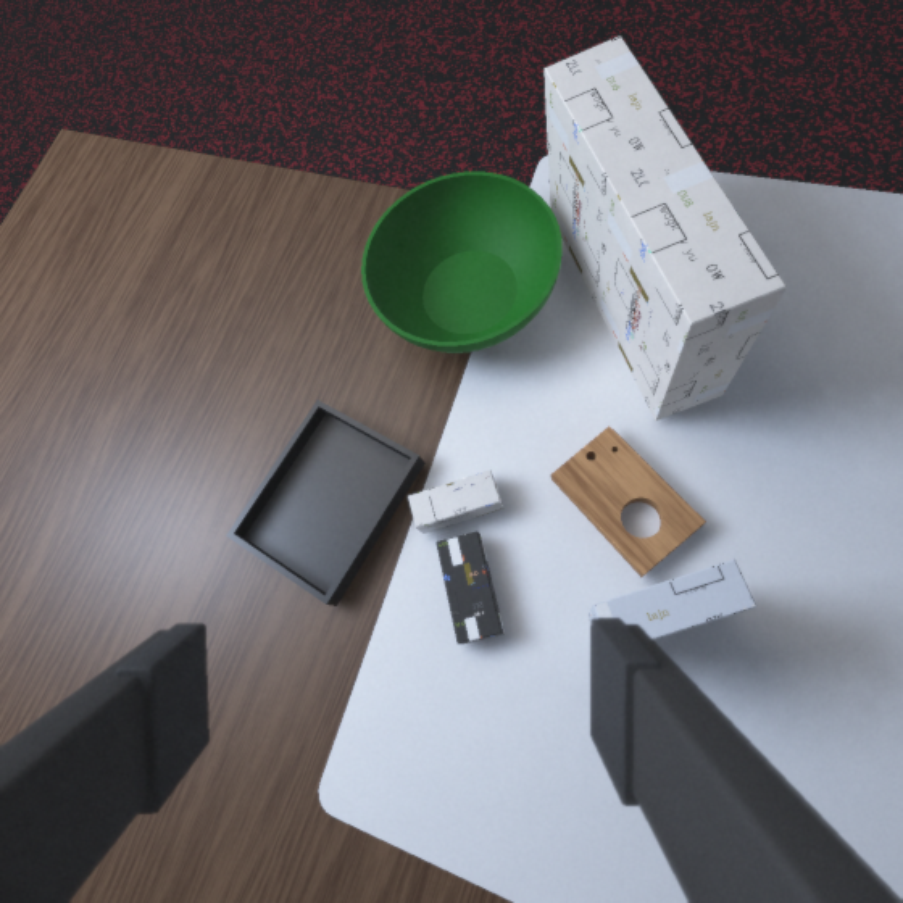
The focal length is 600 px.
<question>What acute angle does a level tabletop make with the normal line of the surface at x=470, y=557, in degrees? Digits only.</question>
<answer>90</answer>
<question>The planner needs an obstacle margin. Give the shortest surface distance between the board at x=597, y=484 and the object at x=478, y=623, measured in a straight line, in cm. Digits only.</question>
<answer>6.6</answer>
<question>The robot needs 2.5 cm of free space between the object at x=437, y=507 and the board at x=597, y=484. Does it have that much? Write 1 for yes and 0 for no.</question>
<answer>1</answer>
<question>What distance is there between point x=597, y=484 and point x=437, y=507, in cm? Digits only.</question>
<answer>11.4</answer>
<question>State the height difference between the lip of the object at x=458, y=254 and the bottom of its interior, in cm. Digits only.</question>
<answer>5.0</answer>
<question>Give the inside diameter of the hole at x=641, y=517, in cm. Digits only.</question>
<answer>2.8</answer>
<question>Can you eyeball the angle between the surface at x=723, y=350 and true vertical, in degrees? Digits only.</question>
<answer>0</answer>
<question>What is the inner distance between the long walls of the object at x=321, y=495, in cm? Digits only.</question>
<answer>9.1</answer>
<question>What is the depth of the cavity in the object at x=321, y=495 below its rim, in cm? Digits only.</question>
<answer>1.6</answer>
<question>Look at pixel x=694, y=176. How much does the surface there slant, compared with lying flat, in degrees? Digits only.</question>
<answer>0</answer>
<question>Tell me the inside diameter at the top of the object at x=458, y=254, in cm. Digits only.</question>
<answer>14.9</answer>
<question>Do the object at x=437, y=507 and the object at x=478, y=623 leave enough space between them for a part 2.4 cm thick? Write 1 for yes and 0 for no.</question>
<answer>0</answer>
